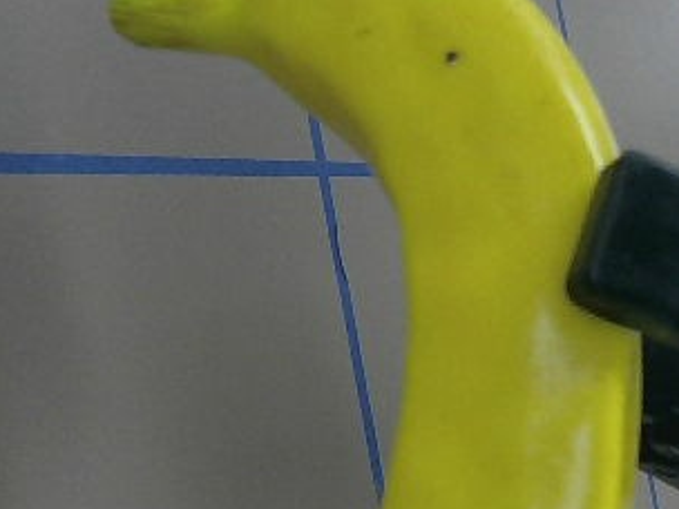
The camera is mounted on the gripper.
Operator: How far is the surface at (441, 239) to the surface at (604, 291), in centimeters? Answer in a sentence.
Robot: Measured in 3D, the distance from the surface at (441, 239) to the surface at (604, 291) is 3.2cm.
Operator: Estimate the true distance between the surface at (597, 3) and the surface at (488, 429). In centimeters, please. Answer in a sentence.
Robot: The real-world distance between the surface at (597, 3) and the surface at (488, 429) is approximately 97.6cm.
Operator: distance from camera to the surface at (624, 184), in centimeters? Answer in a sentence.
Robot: Judging by eye, the surface at (624, 184) is 16.5cm from the camera.
